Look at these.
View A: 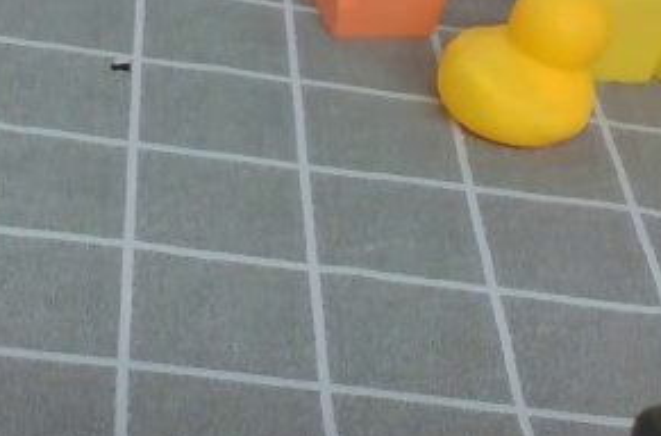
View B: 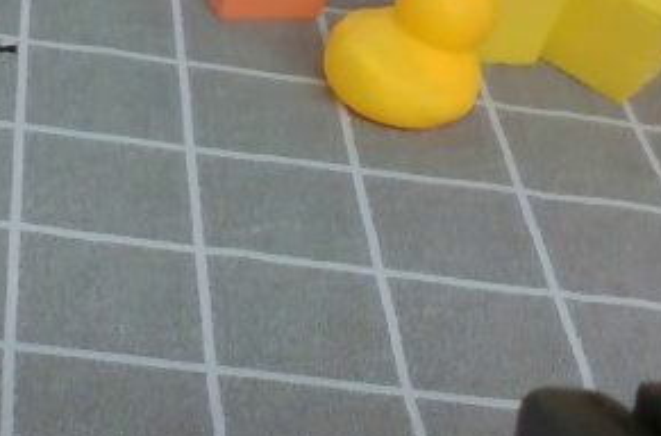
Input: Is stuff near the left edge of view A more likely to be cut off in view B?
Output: yes
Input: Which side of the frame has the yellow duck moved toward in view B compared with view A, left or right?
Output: left
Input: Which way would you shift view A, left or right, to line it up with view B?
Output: left
